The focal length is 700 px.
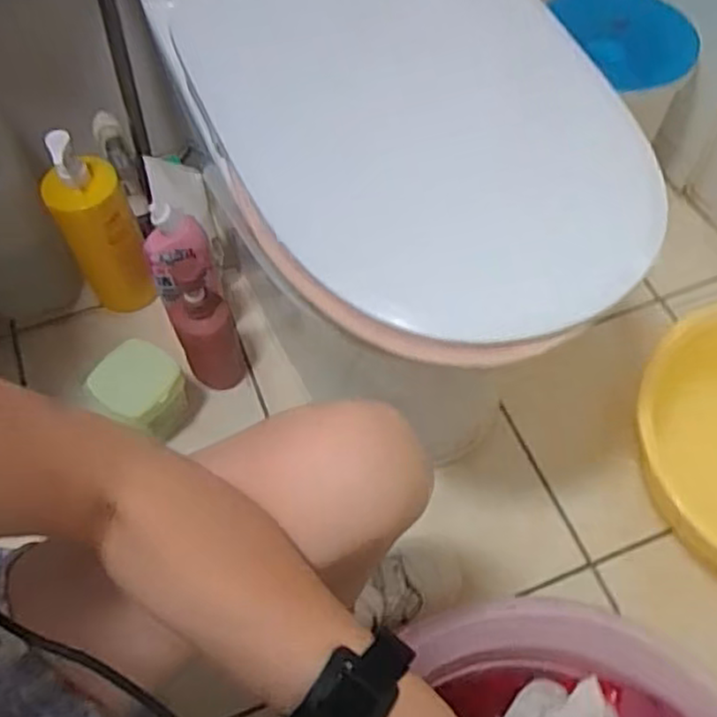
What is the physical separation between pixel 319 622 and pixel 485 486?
1.941ft

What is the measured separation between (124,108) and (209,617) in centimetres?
85.1

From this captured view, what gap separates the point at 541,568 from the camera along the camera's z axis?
84.9 centimetres

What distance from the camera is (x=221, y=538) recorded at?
1.105 ft

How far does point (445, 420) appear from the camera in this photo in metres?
0.830

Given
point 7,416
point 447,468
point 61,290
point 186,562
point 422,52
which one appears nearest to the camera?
point 7,416

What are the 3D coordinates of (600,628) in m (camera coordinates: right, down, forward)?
(0.223, 0.248, 0.642)

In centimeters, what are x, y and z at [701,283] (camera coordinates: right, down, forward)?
(53.6, -11.7, 109.2)

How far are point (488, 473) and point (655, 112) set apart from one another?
0.659 metres

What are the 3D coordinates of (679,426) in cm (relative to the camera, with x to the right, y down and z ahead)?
(43.0, 9.1, 93.7)

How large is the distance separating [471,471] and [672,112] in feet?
2.208

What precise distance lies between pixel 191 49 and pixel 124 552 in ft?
2.098

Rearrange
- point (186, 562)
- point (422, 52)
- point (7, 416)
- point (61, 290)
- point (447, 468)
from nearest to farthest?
point (7, 416), point (186, 562), point (422, 52), point (447, 468), point (61, 290)

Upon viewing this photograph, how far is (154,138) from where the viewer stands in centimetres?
101.2

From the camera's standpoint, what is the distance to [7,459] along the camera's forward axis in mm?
290

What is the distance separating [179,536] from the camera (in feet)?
1.079

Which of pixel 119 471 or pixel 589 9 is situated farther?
pixel 589 9

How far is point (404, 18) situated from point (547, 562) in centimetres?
64.6

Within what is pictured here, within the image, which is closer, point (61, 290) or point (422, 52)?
point (422, 52)

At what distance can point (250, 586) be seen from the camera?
32.9 cm

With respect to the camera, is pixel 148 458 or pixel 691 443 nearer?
pixel 148 458

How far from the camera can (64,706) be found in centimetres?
41.5

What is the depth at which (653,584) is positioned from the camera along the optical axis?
84.3cm
